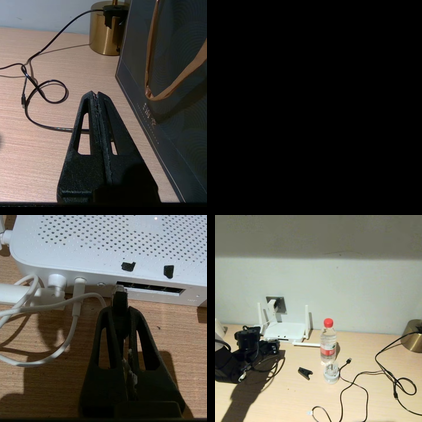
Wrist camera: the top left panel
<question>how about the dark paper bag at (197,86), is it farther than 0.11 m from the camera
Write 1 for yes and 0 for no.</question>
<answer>1</answer>
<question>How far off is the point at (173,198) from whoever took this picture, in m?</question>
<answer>0.275 m</answer>
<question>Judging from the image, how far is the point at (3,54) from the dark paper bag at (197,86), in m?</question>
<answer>0.470 m</answer>
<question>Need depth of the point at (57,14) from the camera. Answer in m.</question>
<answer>0.555 m</answer>
